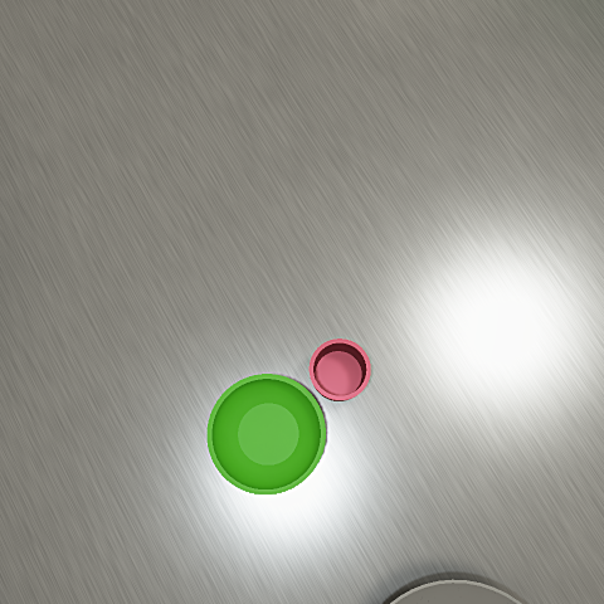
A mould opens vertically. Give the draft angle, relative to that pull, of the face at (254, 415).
89°

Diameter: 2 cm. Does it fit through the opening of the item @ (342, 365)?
Yes

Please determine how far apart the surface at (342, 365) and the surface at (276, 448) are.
9 cm

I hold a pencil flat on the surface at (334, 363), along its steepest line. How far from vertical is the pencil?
90°

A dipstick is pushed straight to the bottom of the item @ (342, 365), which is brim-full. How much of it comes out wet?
4 cm

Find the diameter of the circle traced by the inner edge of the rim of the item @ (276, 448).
9 cm

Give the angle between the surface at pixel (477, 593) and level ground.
47°

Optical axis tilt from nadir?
12°

